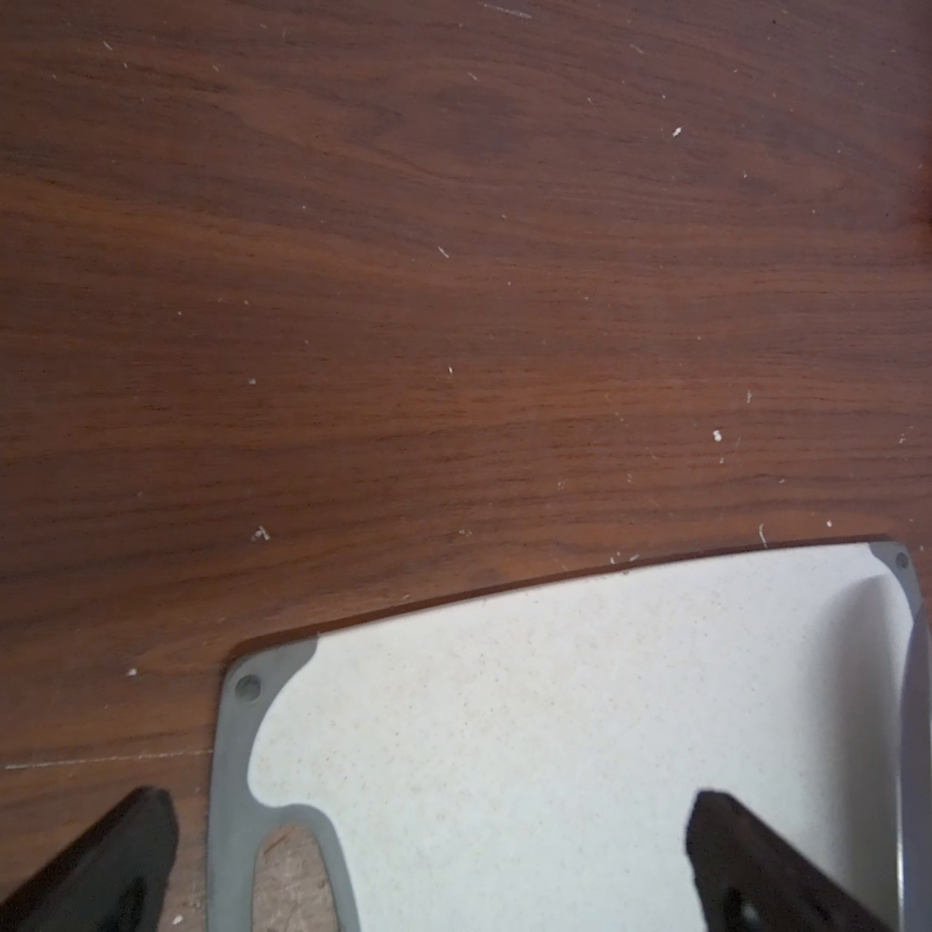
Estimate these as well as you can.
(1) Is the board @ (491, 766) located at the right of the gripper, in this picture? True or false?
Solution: True.
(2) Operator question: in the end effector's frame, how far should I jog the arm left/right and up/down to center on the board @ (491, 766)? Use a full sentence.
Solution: In the gripper's frame, pointing the fingers straight at the board @ (491, 766) calls for a shift of 2.2 cm right and 8.0 cm down.
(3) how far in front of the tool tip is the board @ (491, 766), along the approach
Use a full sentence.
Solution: The axial distance from the jaws to the board @ (491, 766) is 6.6 cm.
